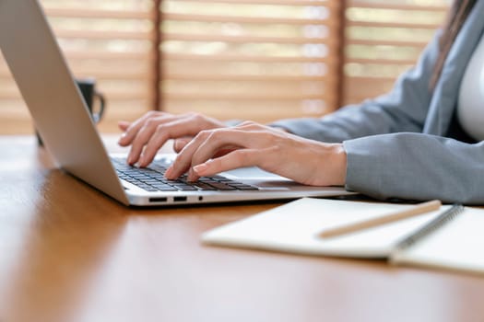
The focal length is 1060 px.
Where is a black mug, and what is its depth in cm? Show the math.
Location: (89, 100)
Edge pixels: (42, 144), (97, 91)
Size in pixels = √((97 − 42)² + (144 − 91)²) = 76 px
Actual size ≈ 10.0 cm
Distance = focal length × actual size ÷ size in pixels = 1060 × 10.0 ÷ 76 = 139.5 cm
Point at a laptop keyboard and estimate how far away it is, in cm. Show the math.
Location: (182, 183)
Edge pixels: (117, 172), (257, 189)
Size in pixels = √((257 − 117)² + (189 − 172)²) = 141 px
Actual size ≈ 12.6 cm
Distance = focal length × actual size ÷ size in pixels = 1060 × 12.6 ÷ 141 = 94.7 cm
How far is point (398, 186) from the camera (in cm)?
89.7
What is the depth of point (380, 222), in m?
0.760
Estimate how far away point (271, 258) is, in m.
0.723
